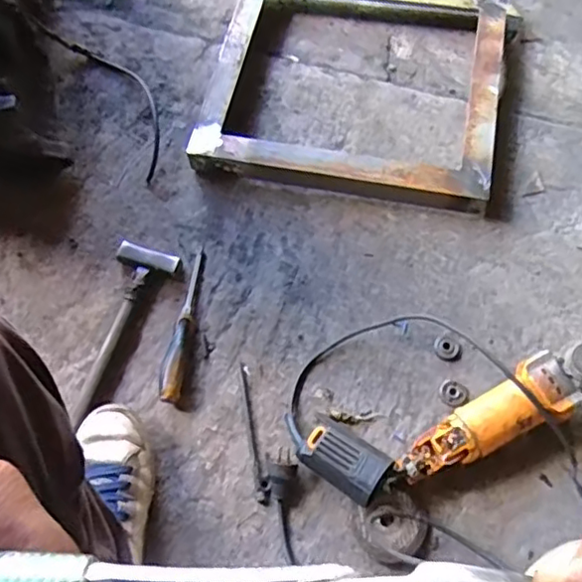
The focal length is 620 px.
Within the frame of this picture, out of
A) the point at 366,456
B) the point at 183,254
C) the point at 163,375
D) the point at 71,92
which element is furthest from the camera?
the point at 71,92

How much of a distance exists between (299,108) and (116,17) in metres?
0.357

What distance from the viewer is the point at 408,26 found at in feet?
3.189

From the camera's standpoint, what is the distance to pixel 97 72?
3.104ft

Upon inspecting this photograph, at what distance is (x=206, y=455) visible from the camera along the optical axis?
0.714 meters

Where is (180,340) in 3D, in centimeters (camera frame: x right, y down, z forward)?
(-13.4, 6.0, 75.2)

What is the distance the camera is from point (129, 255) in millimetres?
789

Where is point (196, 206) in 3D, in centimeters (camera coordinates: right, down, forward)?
(-12.8, -11.4, 83.6)

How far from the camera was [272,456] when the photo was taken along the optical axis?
0.711 meters

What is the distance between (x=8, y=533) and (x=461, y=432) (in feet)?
1.829

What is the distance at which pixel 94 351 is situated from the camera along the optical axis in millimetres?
766

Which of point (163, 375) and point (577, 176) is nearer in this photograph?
point (163, 375)

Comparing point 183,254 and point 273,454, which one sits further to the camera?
point 183,254

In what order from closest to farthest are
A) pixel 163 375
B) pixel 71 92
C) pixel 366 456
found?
pixel 366 456, pixel 163 375, pixel 71 92

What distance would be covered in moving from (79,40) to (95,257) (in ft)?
1.270

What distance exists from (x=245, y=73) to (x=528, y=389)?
597mm

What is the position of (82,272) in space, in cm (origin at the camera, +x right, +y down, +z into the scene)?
(-27.2, -2.4, 81.1)

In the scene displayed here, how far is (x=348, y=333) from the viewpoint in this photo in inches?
30.05

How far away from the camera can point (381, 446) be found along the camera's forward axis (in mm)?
712

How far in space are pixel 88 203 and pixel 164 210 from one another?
0.108 meters

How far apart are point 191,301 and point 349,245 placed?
216mm

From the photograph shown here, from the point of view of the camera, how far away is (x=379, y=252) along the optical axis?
801mm
